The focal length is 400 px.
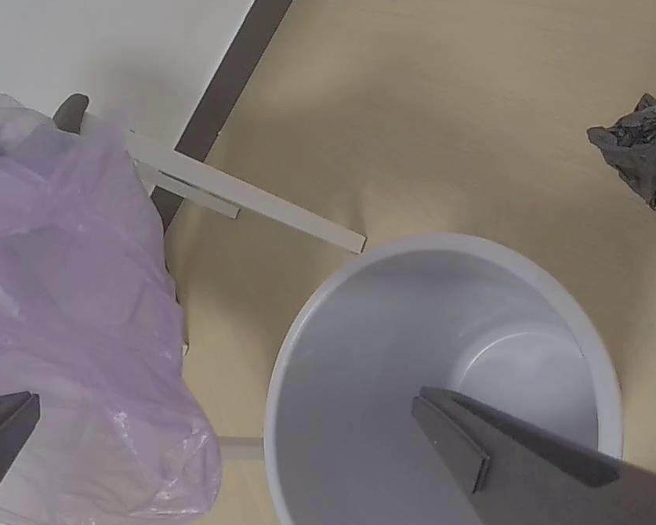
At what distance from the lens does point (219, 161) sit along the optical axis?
0.983 meters

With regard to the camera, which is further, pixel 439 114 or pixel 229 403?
pixel 229 403

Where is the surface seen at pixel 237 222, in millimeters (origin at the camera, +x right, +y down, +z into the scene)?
(-193, -85, 856)

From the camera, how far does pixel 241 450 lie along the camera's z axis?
0.538 m

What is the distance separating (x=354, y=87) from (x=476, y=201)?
0.338 meters

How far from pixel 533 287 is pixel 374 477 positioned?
22.0cm

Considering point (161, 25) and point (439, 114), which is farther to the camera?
point (161, 25)

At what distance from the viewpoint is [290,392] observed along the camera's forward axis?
1.026ft

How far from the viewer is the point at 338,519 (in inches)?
10.94

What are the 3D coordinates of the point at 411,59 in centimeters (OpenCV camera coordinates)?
(14.6, -31.8, 61.5)

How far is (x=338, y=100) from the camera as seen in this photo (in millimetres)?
718

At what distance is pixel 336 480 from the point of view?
1.015 ft

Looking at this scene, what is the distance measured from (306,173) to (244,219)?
0.614 feet

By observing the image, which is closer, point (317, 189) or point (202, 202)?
point (317, 189)

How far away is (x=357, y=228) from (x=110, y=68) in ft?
2.298

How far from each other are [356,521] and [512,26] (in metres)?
0.590

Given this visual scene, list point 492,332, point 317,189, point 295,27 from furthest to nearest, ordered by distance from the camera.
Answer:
point 295,27, point 317,189, point 492,332

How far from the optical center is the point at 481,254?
0.223 metres

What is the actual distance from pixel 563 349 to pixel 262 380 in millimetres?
453

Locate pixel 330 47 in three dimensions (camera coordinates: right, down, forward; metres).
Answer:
(0.021, -0.438, 0.774)

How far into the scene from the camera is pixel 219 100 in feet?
3.211

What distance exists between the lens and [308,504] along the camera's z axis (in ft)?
0.905

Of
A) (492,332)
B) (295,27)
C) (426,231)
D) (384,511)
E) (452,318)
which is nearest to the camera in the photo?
(384,511)
